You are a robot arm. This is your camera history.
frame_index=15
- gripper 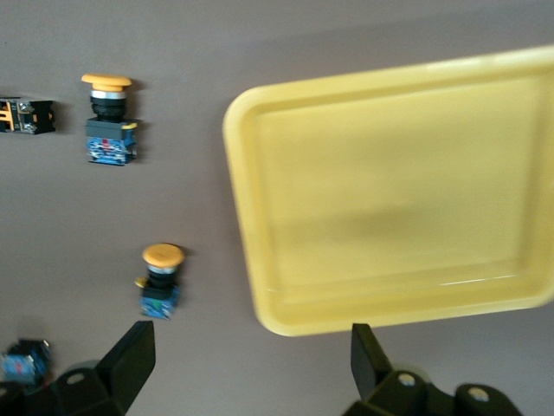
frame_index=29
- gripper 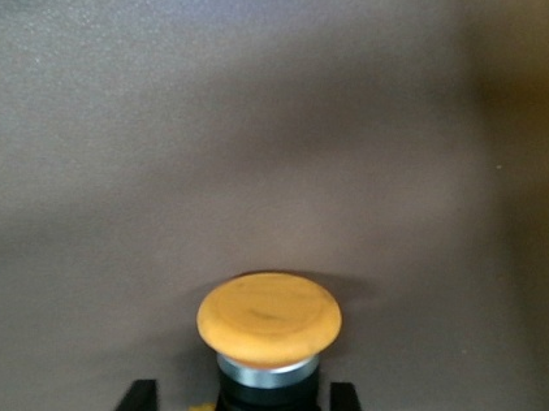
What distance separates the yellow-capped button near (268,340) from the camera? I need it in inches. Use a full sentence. The camera sees the yellow-capped button near (268,340) at a depth of 5.1 inches.
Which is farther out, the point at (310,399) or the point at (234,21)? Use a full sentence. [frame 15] Of the point at (310,399) and the point at (234,21), the one sitting further away is the point at (310,399).
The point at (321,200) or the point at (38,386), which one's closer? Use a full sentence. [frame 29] Measured from the camera, the closer of the point at (38,386) and the point at (321,200) is the point at (321,200).
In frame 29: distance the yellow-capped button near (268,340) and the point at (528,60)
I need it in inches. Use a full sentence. In the real scene, the yellow-capped button near (268,340) and the point at (528,60) are separated by 3.8 inches, point to point.
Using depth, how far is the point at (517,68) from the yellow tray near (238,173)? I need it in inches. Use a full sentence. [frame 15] Measured in 3D, the distance from the point at (517,68) to the yellow tray near (238,173) is 10.5 inches.
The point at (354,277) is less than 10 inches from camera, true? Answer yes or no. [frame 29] yes
